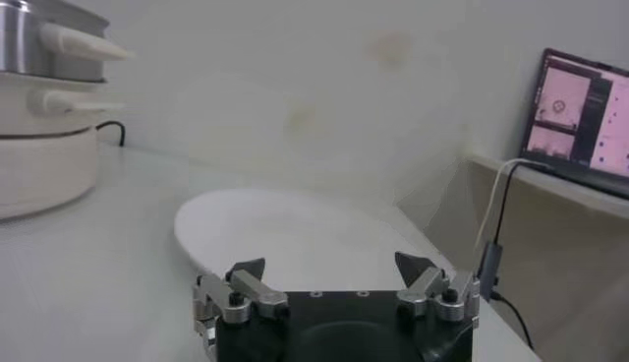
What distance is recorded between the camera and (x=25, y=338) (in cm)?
21.4

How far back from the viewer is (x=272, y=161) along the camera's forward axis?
714mm

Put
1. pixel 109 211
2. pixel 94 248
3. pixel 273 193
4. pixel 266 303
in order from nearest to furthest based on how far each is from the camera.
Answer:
pixel 266 303, pixel 94 248, pixel 109 211, pixel 273 193

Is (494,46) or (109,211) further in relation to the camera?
(494,46)

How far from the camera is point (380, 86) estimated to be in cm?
69.2

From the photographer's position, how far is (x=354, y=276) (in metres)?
0.376

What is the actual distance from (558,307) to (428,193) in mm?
492

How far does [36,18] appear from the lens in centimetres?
29.5

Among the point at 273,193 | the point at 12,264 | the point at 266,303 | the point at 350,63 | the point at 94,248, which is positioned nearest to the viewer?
the point at 266,303

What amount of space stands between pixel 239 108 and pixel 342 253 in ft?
1.336

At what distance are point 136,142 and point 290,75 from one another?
1.164ft

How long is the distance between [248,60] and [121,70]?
0.835 ft

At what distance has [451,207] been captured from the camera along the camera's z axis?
2.548 feet

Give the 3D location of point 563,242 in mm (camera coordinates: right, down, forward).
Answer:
(610, 137, 792)

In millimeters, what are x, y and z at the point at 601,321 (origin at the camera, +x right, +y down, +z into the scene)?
(772, 363, 869)

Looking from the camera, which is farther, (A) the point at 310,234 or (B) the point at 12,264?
(A) the point at 310,234

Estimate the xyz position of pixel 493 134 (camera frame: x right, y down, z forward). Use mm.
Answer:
(406, -121, 740)

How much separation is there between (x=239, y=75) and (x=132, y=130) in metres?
0.253

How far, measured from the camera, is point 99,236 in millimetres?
346

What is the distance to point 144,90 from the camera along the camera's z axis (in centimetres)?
65.7

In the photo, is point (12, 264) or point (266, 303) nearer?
point (266, 303)

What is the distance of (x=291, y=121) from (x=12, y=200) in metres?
0.475

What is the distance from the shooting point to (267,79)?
671 millimetres
